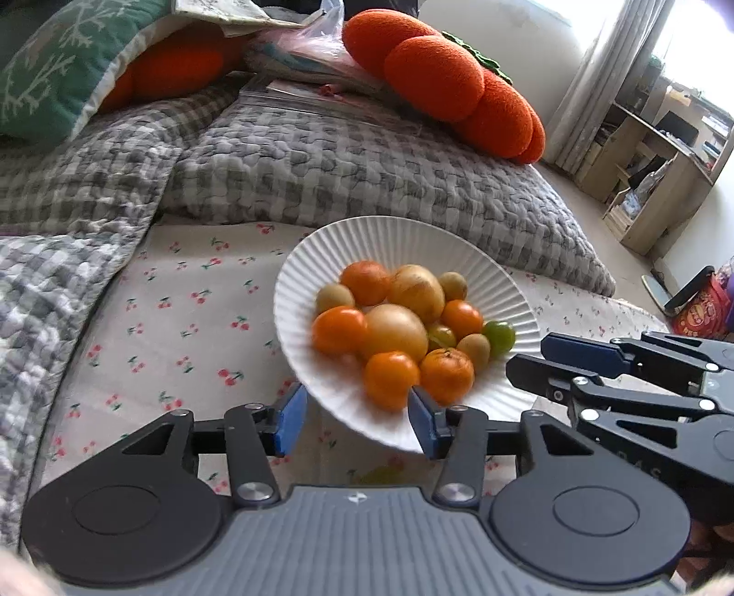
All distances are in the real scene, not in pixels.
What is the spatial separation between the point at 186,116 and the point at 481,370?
1.446 feet

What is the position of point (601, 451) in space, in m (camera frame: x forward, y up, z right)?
(0.061, -0.033, 0.058)

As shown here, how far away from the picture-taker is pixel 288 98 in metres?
0.363

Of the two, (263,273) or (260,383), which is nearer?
(260,383)

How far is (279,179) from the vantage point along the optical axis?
0.974 feet

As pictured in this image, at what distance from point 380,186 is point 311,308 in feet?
0.513

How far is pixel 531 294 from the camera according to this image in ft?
1.131

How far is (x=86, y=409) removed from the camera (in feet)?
0.570

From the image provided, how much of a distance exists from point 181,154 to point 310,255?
19.7cm

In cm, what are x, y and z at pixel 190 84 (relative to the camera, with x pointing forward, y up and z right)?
(35.9, 32.3, -23.4)

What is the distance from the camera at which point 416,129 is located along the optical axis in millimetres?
407

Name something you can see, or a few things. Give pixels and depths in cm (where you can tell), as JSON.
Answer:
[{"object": "green patterned cushion", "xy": [51, 69]}, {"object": "cherry-print cloth", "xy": [184, 321], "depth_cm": 23.8}, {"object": "green fruit", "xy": [499, 336], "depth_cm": 23.8}, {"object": "white ribbed plate", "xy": [399, 239], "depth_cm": 30.0}, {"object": "orange pumpkin-shaped cushion", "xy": [441, 83], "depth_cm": 32.7}, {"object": "grey checked quilt", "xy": [367, 161], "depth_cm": 32.2}]

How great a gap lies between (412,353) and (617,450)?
0.480 ft

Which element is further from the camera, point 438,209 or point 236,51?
point 236,51

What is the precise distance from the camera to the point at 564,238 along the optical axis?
0.369 metres

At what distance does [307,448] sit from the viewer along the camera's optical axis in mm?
204

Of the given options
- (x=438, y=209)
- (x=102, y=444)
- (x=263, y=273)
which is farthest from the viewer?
(x=438, y=209)

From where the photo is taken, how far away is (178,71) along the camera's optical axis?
326 millimetres
